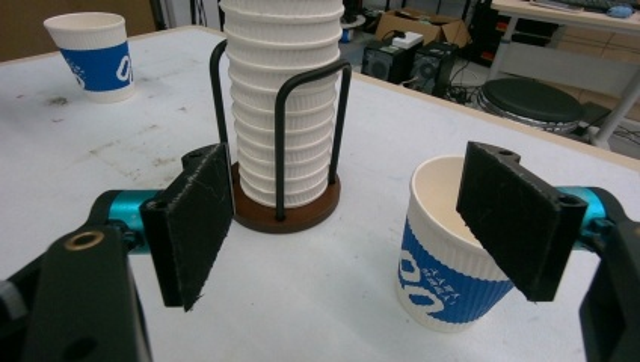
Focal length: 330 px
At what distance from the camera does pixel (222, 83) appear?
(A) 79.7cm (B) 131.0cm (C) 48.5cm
C
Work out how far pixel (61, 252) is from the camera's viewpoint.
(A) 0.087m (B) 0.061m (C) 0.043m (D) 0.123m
B
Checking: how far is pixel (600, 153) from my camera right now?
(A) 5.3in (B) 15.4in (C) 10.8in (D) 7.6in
B
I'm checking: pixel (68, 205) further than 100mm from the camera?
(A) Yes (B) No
A
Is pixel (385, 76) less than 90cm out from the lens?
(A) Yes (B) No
B
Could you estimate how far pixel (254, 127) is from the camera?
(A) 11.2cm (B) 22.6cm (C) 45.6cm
B
